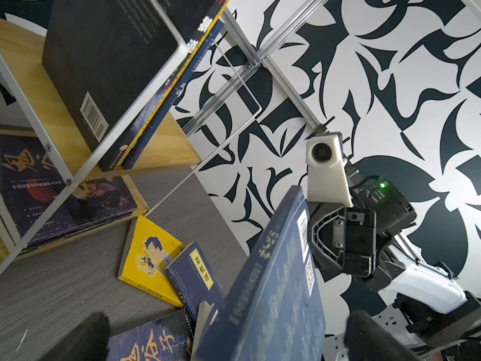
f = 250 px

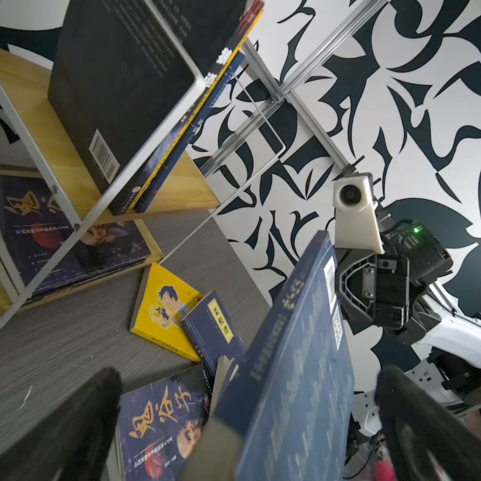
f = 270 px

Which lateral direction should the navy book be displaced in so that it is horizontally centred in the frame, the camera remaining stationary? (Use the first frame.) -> Right.
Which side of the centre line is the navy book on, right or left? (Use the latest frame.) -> Left.
